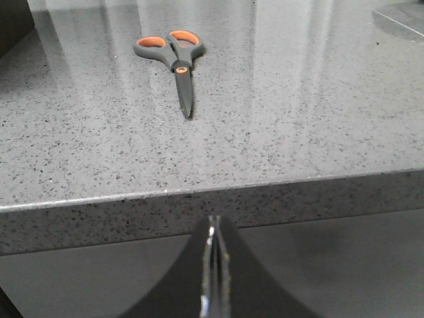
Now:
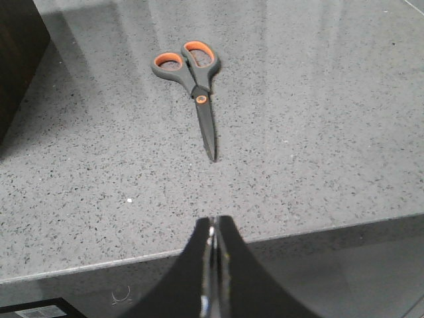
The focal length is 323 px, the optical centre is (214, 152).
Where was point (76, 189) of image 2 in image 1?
[28, 137]
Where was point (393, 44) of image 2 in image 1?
[378, 43]
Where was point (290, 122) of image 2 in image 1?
[274, 93]
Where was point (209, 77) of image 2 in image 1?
[192, 58]
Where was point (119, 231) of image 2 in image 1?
[69, 174]
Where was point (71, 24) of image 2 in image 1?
[58, 18]
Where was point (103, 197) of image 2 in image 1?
[56, 144]
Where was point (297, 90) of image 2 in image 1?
[282, 71]
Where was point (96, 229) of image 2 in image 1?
[41, 171]
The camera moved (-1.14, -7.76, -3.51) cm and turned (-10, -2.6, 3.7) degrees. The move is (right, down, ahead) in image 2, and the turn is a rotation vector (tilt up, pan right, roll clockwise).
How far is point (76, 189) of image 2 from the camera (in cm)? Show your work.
Same point in image 1: (28, 137)
Lens distortion: small
Corrected for the turn = (28, 137) rotated by (10, 2.6, -3.7) degrees = (41, 92)
Parallax in y = 92 − 189 = -97 px
Pixels from centre = 92 − 152 = -60 px
Depth = (focal length × move down − pixels from centre × move ahead) / parallax = (323 × (-7.76) − (-60) × (-3.51)) / (-97) = (-2506.48 − 210.6) / (-97) = -2717.08 / (-97) = 28.0 cm
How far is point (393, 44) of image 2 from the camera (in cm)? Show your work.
Same point in image 1: (378, 43)
Lens distortion: small
Corrected for the turn = (378, 43) rotated by (10, 2.6, -3.7) degrees = (402, -41)
Parallax in y = -41 − 44 = -85 px
Pixels from centre = -41 − 152 = -193 px
Depth = (focal length × move down − pixels from centre × move ahead) / parallax = (323 × (-7.76) − (-193) × (-3.51)) / (-85) = (-2506.48 − 677.43) / (-85) = -3183.91 / (-85) = 37.5 cm
